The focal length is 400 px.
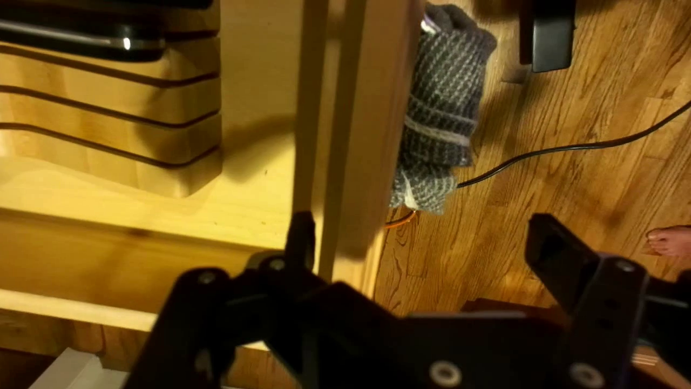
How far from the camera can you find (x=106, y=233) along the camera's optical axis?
11.44 inches

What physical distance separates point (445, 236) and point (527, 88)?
17.71 inches

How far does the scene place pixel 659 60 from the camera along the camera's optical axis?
887 millimetres

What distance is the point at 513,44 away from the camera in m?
0.915

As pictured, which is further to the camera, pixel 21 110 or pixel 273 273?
pixel 21 110

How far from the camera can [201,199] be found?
0.274m

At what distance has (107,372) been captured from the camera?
1493 millimetres

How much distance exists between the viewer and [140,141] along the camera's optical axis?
0.706ft

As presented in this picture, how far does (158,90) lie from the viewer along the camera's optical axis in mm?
199

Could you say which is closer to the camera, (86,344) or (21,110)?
(21,110)

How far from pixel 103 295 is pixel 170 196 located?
7.6cm

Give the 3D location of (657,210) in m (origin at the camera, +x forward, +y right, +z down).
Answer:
(1.045, 0.814, 0.041)

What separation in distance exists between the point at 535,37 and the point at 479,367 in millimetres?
908

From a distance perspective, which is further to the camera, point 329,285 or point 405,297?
point 405,297

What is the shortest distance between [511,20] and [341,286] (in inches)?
38.33

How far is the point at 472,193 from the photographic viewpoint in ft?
3.551

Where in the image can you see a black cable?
(571, 147)

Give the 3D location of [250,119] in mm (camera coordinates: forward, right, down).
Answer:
(242, -60, -46)
